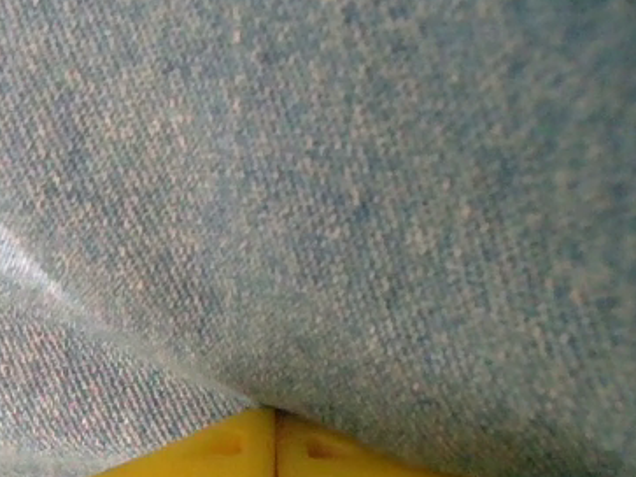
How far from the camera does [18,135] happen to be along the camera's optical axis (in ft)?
0.277

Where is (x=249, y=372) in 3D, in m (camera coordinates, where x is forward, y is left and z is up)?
(0.085, 0.008, -0.016)

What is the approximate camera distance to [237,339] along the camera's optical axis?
0.083 meters

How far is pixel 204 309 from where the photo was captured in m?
0.083

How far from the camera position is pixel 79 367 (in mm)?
97

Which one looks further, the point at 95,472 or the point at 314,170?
the point at 95,472

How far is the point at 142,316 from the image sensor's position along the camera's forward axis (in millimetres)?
87

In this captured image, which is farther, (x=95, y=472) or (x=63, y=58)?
(x=95, y=472)

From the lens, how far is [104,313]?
0.091 metres

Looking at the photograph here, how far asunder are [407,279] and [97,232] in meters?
0.039

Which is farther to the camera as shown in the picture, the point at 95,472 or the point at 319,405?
the point at 95,472

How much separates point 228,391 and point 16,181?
39mm

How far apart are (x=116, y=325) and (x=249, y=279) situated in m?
0.023

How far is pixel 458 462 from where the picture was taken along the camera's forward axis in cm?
7.5

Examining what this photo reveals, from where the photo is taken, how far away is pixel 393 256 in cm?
7.2

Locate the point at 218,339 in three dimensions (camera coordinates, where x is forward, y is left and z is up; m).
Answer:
(0.084, 0.012, -0.012)

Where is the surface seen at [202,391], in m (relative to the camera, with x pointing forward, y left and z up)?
(0.092, 0.015, -0.020)

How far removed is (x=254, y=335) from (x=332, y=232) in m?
0.017

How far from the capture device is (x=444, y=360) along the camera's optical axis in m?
0.072
